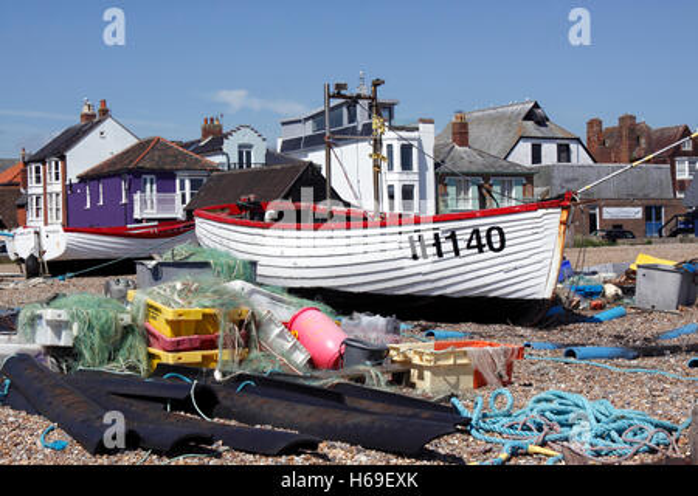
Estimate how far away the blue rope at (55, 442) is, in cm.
559.4
